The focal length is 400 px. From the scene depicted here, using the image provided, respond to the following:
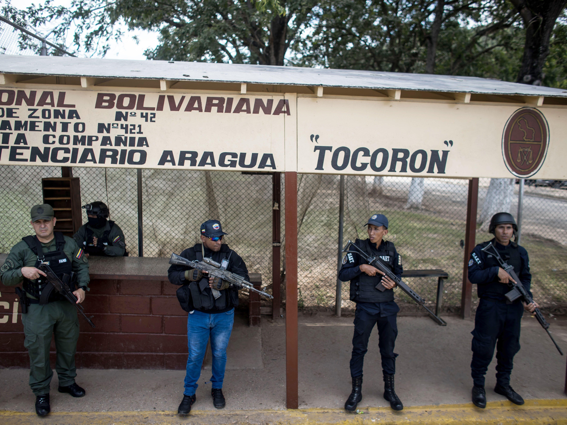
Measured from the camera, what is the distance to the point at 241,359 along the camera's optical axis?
15.7 ft

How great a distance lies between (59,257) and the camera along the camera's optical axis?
11.8 feet

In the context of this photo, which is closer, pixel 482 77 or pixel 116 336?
pixel 116 336

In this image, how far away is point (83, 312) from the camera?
367 cm

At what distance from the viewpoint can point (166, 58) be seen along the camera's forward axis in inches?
439

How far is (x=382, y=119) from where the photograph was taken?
372cm

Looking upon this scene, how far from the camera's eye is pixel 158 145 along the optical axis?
3514 millimetres

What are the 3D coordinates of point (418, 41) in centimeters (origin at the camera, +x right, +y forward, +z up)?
(422, 1254, 535)

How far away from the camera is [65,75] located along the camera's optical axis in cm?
308

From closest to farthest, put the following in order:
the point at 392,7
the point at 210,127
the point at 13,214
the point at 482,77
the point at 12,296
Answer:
the point at 210,127 < the point at 12,296 < the point at 13,214 < the point at 482,77 < the point at 392,7

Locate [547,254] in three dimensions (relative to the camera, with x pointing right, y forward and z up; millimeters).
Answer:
(5883, 9007, -948)

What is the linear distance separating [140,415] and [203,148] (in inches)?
99.8

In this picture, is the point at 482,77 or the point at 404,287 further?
the point at 482,77

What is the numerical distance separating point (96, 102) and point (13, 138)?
78 cm

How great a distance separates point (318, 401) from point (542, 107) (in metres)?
3.59

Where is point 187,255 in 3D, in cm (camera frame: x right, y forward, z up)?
(-89, 364, -40)

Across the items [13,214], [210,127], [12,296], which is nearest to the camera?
[210,127]

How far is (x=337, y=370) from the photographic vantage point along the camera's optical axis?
463 cm

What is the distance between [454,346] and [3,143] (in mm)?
5656

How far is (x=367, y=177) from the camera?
28.9 ft

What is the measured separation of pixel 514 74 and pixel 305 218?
890 cm

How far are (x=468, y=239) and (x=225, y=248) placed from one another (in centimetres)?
403

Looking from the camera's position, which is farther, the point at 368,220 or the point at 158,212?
the point at 158,212
